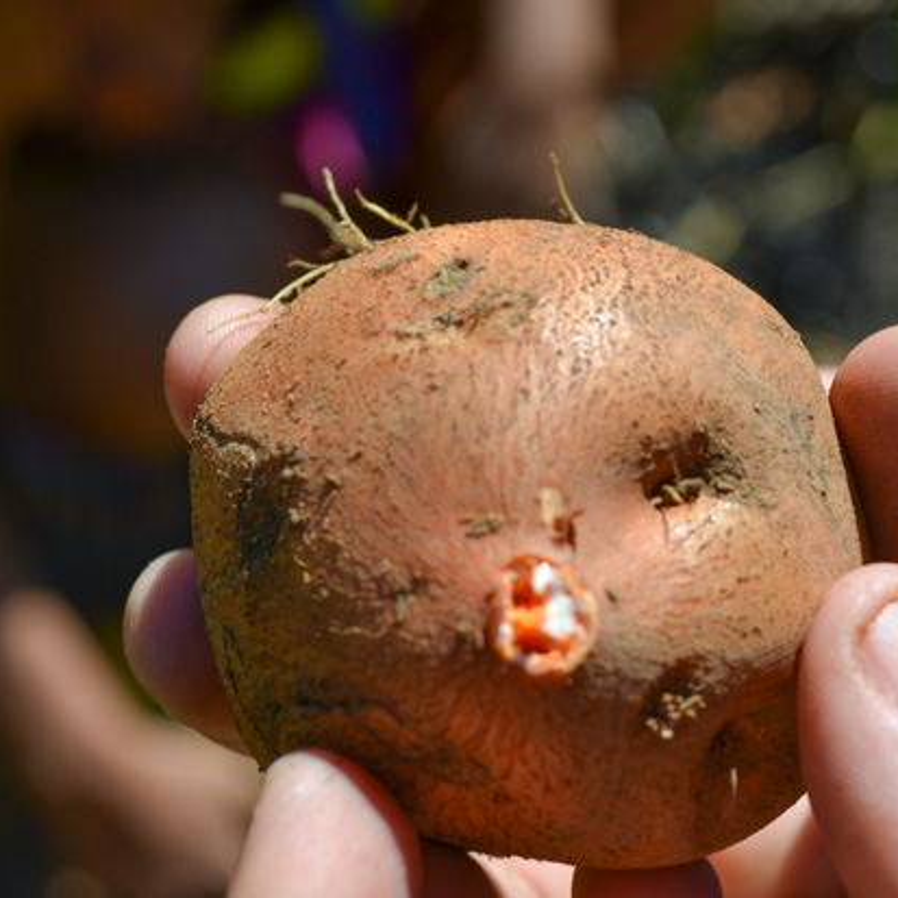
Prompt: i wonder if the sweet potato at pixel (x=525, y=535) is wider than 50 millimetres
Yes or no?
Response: Yes

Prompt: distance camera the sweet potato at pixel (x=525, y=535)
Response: 186 millimetres

